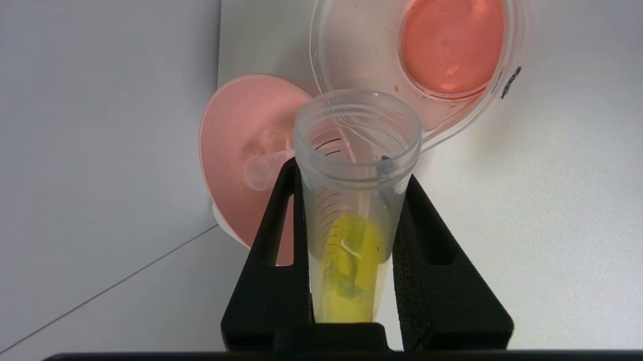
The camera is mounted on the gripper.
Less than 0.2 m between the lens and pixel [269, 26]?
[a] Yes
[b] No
[b]
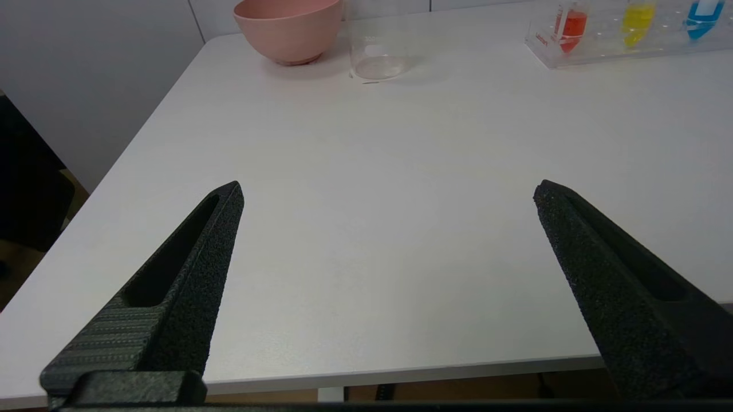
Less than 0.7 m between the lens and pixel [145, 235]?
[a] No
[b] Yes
[b]
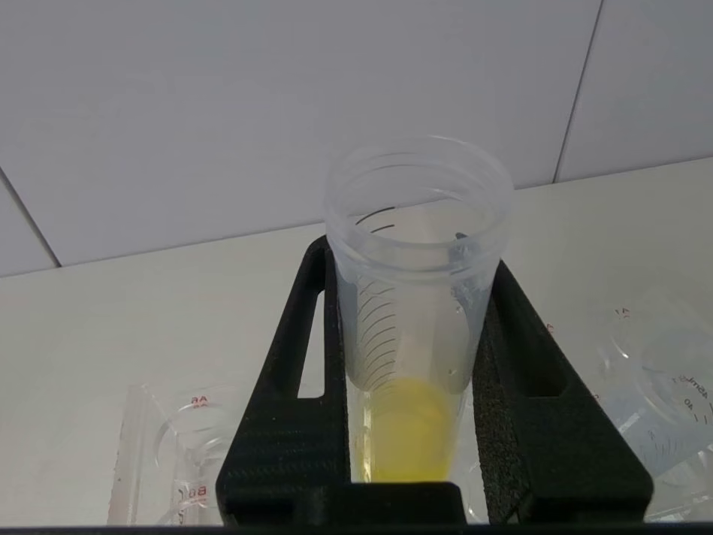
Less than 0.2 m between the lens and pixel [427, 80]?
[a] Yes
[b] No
[b]
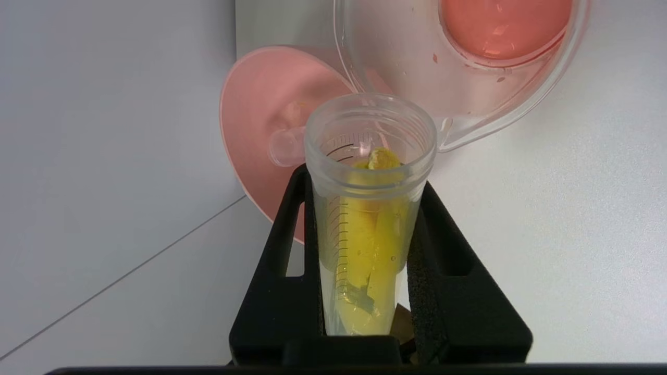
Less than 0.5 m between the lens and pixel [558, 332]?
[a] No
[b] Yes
[b]
